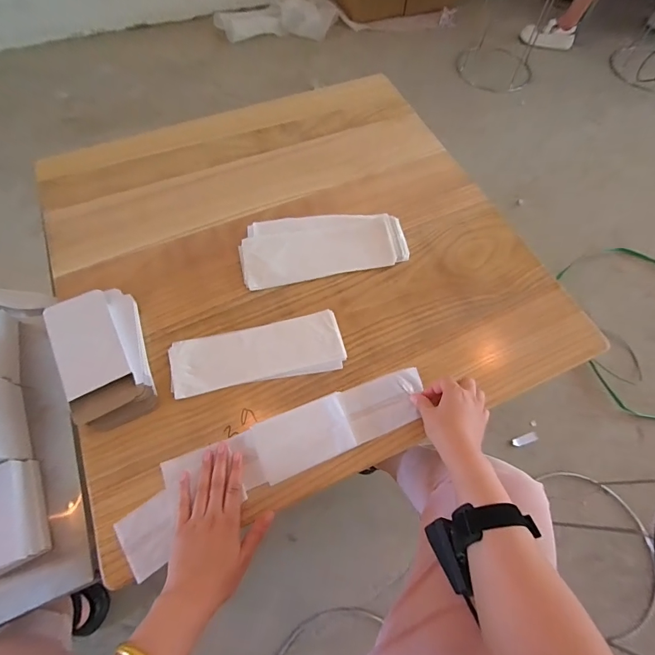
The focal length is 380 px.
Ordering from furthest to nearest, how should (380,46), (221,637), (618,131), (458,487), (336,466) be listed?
(380,46) → (618,131) → (221,637) → (336,466) → (458,487)

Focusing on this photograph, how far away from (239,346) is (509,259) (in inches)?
19.19

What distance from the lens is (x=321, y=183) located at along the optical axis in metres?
0.731

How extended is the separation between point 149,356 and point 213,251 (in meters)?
0.214

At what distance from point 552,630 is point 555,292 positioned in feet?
1.637

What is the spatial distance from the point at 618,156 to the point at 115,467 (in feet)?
6.589

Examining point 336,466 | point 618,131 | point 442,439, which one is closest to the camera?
point 442,439

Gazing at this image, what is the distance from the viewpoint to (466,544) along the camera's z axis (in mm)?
367

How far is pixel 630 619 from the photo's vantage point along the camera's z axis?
2.788 feet

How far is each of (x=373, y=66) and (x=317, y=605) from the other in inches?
83.22

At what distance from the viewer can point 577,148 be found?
154.3 centimetres

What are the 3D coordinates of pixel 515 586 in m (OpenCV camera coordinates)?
(0.160, 0.220, 0.320)

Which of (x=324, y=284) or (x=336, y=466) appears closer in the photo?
(x=336, y=466)

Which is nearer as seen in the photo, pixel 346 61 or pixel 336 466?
pixel 336 466

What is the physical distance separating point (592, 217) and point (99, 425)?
70.28 inches

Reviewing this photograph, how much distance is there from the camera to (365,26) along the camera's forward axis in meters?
1.899

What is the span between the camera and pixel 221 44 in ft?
5.727

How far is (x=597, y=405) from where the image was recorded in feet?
3.558

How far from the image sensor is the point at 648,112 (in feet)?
5.891

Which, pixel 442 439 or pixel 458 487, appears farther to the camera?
pixel 442 439

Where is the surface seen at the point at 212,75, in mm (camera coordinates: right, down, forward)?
(-502, -1103, 1644)

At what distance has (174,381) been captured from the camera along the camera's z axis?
54.4 cm

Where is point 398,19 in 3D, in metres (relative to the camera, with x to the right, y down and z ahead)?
(0.367, -1.602, 1.951)
